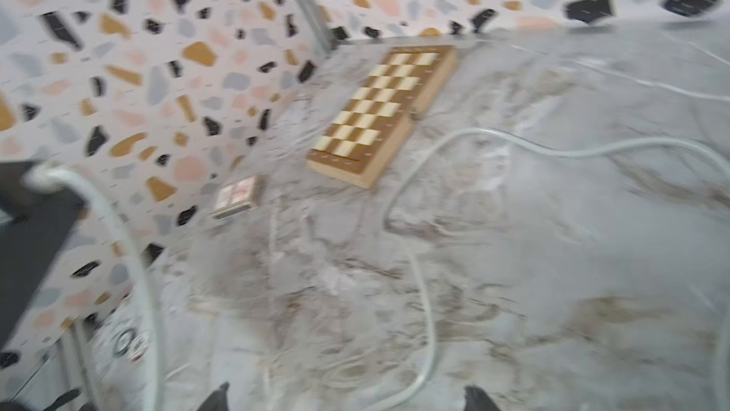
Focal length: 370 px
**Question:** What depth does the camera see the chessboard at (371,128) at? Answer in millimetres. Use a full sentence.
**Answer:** From the lens, the chessboard at (371,128) is about 506 mm away.

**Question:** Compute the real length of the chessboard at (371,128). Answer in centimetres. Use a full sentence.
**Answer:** The estimated length of the chessboard at (371,128) is 24.2 cm.

